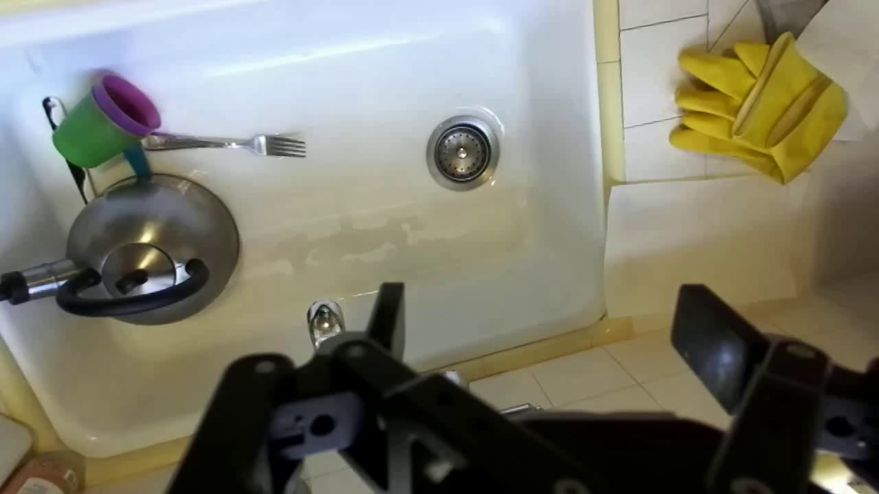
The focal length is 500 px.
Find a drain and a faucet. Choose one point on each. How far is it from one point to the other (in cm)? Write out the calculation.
Drain: at (462, 146), depth ≈ 75.6 cm
Faucet: at (325, 311), depth ≈ 39.6 cm
Difference in the image plane ≈ 23.6 cm
Depth difference = 75.6 − 39.6 = 36.0 cm
Distance = √(difference in the image plane² + depth difference²) = √(23.6² + 36.0²) = 43.0 cm
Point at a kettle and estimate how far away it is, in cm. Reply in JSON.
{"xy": [145, 269], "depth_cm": 57.0}
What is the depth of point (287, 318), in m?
0.773
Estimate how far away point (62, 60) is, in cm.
58.6
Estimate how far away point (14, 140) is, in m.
0.602
